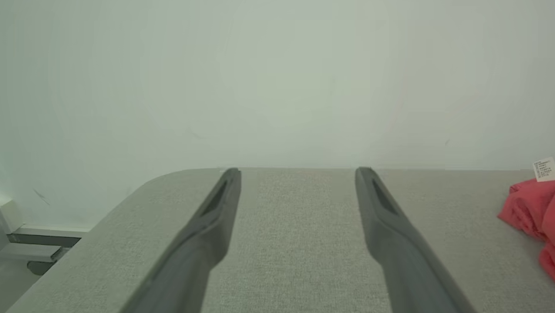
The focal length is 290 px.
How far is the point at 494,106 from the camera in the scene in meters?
0.583

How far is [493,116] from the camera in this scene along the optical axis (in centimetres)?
59.0

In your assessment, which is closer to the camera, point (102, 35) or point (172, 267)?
point (172, 267)

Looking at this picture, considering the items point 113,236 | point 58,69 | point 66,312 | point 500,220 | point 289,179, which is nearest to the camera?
point 66,312

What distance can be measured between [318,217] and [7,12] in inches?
31.59

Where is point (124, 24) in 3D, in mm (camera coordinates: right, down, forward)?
(-319, -276, 615)

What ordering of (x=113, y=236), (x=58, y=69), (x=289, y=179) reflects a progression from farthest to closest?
(x=58, y=69), (x=289, y=179), (x=113, y=236)

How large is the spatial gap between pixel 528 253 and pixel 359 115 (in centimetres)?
40.9

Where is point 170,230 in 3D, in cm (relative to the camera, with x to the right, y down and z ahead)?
(-13.5, 9.3, 36.2)

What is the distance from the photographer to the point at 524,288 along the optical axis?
23.6 cm

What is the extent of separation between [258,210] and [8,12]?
729mm

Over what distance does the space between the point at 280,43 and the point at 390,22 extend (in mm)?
222

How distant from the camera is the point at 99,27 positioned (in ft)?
2.046

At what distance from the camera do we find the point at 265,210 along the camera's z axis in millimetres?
380

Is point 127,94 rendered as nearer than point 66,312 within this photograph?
No

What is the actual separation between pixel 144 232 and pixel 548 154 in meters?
0.835

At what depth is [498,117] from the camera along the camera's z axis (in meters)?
0.590

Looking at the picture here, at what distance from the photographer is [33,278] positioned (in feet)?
2.535

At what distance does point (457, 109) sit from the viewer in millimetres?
594

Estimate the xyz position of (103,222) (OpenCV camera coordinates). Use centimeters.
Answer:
(-24.8, 9.5, 41.4)

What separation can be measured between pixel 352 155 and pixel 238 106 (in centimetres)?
28.1

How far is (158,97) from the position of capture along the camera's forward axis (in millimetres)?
660

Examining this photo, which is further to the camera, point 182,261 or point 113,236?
point 113,236
